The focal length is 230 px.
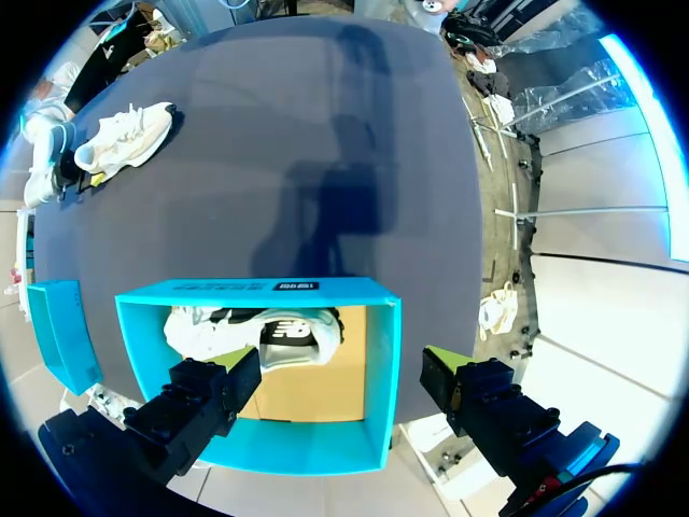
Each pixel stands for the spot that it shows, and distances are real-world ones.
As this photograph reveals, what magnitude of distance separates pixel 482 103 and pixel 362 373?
1898mm

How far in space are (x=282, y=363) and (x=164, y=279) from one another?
11.04 inches

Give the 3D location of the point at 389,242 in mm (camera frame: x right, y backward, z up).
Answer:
(75, -364, 34)

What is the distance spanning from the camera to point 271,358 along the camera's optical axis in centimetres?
28.0

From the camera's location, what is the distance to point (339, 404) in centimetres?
37.5

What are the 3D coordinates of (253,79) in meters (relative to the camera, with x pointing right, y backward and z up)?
(-0.175, -0.310, 0.361)

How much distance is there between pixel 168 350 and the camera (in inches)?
11.69

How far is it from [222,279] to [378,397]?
30.1 cm

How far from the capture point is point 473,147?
0.368 metres

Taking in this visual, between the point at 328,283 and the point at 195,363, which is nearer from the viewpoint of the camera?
the point at 195,363

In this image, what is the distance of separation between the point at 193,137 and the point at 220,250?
0.231m

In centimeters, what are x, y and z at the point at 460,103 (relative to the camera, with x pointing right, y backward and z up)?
(25.6, -35.7, 34.9)

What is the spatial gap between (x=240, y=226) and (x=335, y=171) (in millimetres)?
176

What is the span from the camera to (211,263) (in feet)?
1.101

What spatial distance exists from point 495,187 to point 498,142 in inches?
15.54

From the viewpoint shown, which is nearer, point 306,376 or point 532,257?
point 306,376

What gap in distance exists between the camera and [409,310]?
1.240 ft

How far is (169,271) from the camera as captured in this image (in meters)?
0.327

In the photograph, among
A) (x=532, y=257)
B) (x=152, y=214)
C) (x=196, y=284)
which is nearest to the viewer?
(x=196, y=284)

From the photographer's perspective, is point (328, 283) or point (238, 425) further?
point (238, 425)

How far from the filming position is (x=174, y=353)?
315 millimetres

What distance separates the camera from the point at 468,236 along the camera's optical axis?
0.380 metres

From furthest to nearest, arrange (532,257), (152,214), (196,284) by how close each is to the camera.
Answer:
1. (532,257)
2. (152,214)
3. (196,284)
